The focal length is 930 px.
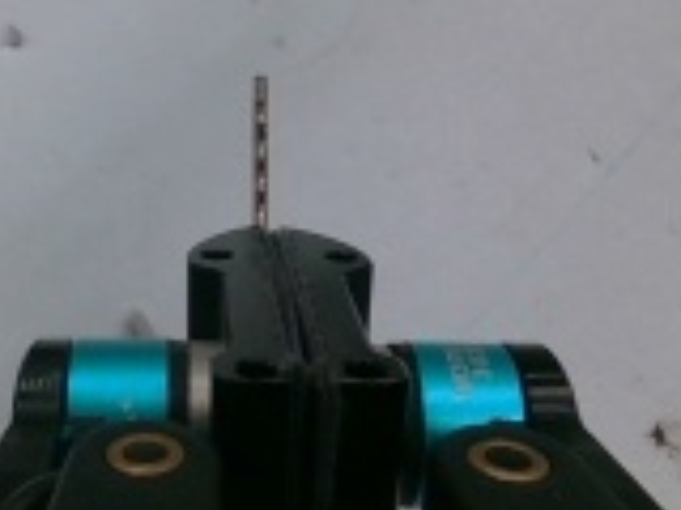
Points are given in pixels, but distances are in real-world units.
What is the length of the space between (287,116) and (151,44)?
3.5 cm

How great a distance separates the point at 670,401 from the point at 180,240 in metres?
0.100

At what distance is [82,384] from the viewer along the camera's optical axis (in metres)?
0.085

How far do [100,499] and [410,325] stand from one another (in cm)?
12.7

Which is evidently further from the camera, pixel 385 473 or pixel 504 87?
pixel 504 87

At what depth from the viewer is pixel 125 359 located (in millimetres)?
87

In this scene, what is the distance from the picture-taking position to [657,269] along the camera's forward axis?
20.0cm

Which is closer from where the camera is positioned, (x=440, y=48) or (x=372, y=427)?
(x=372, y=427)

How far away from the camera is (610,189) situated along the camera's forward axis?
0.205 meters

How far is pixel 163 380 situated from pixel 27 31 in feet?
0.458

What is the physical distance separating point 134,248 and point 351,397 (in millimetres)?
113

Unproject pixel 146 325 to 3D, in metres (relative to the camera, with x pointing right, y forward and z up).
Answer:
(-0.039, 0.180, -0.014)

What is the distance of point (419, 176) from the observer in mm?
200

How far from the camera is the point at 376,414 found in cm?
8.3

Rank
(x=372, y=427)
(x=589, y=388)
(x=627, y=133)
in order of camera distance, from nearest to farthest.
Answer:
(x=372, y=427) → (x=589, y=388) → (x=627, y=133)

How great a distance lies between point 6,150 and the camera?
0.189 meters

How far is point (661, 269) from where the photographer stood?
20.0 cm

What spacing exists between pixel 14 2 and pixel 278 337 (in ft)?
0.477

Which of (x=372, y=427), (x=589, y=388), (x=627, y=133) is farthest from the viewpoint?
(x=627, y=133)

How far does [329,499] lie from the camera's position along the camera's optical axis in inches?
3.27

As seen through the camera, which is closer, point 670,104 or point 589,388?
point 589,388

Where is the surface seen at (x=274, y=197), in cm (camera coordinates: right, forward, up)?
(-1.4, 19.4, 1.2)

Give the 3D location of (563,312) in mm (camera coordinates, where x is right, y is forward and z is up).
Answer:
(43, 193, -11)
